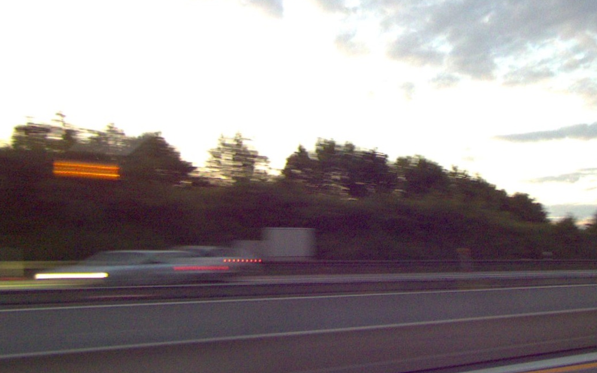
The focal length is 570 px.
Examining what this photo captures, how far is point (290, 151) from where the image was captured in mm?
58277

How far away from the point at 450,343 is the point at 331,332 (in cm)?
169

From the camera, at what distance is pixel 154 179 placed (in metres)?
33.9

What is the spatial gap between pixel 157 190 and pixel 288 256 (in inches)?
322

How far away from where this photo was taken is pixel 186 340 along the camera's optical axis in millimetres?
5917

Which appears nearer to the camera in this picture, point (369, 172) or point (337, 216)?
point (337, 216)

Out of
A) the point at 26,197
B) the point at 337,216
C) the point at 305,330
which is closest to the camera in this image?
the point at 305,330

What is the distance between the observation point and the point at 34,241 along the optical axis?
1128 inches

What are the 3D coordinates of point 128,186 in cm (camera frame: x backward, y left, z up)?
(-3109, 885, -7)

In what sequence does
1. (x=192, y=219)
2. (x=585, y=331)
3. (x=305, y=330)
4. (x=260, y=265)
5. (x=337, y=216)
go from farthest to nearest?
(x=337, y=216) > (x=192, y=219) > (x=260, y=265) > (x=585, y=331) > (x=305, y=330)

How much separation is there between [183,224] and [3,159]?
9.09 meters

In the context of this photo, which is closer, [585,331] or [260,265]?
[585,331]

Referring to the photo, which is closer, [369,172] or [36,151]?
[36,151]

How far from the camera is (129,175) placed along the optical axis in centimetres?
3289

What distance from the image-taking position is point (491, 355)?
6.83 metres

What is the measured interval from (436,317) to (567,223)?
1789 inches

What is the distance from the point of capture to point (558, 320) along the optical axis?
24.7ft

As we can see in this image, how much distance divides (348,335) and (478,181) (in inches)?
2512

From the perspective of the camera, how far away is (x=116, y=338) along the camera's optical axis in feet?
18.5

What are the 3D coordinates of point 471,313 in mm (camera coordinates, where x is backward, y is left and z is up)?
(-7831, -2487, -1745)

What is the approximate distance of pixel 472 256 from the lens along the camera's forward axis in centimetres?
3928

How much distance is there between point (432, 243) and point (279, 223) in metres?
11.4

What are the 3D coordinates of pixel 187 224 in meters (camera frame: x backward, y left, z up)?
(-32.70, 6.16, -2.11)
